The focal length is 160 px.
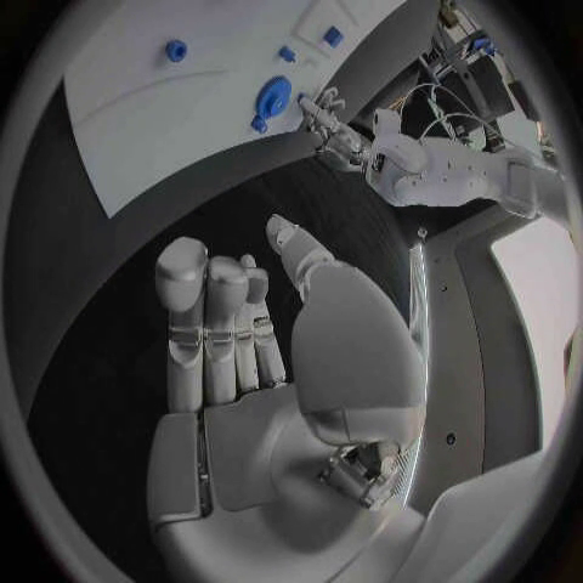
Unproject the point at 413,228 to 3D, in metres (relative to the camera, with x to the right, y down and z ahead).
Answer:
(2.134, -0.843, 2.192)

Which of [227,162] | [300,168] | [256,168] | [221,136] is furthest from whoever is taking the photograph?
[300,168]

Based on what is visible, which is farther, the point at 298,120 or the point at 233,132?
the point at 298,120

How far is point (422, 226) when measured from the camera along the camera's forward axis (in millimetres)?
2085

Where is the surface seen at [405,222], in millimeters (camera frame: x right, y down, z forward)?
(1991, -925, 2241)

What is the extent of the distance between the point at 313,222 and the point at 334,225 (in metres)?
0.21

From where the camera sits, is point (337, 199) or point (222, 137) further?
point (337, 199)

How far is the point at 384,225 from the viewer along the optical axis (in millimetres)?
1727

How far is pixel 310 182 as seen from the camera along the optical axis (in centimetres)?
108.6

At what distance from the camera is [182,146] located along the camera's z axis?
14.3 cm

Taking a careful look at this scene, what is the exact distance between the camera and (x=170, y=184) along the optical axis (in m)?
0.18

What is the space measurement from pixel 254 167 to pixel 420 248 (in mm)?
2876

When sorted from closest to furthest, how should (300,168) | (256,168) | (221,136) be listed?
1. (221,136)
2. (256,168)
3. (300,168)

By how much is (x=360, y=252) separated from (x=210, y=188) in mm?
1251

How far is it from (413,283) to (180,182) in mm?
2468

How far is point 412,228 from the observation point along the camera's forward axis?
2206 millimetres

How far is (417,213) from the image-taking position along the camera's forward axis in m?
2.05

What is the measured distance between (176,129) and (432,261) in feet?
9.04

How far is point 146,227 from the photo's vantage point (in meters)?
0.20

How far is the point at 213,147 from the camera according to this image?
187 mm

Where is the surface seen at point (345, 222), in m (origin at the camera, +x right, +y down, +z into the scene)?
(0.475, -0.444, 1.229)

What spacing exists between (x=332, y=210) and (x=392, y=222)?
4.734ft
